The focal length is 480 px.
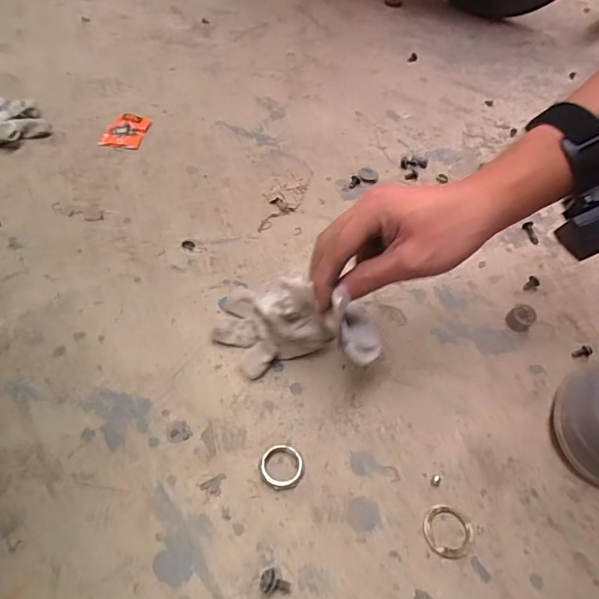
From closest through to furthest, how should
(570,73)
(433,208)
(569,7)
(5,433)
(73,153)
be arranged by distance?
(433,208) → (5,433) → (73,153) → (570,73) → (569,7)

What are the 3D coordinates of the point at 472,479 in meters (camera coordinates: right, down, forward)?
(0.129, 0.134, 0.355)

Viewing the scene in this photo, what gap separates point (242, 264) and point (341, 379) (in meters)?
0.157

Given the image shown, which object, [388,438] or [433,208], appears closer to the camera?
[433,208]

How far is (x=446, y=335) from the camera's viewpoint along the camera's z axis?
0.442 m

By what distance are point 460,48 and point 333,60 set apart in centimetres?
25.2

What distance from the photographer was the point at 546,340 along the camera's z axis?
44.5 centimetres

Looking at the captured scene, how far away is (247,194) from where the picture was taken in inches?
21.54

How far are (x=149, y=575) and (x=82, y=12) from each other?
90.6 centimetres

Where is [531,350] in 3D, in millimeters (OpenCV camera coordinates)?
(214, 47, 438)

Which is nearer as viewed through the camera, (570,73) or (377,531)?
(377,531)

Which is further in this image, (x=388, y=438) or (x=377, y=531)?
(x=388, y=438)

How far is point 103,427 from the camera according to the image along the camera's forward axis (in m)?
0.361

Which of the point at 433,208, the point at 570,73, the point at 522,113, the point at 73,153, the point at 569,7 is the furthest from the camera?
the point at 569,7

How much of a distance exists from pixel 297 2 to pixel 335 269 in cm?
85.9

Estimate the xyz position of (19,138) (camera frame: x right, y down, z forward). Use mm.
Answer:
(-337, -194, 573)

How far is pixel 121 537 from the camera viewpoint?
1.035 feet

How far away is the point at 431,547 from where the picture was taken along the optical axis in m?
0.325

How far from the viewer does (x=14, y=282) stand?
440mm

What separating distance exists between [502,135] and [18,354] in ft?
2.135

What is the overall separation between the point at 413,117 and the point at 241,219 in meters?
0.340

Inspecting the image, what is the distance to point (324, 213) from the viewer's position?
21.09 inches

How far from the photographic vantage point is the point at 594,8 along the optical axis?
102.7 centimetres
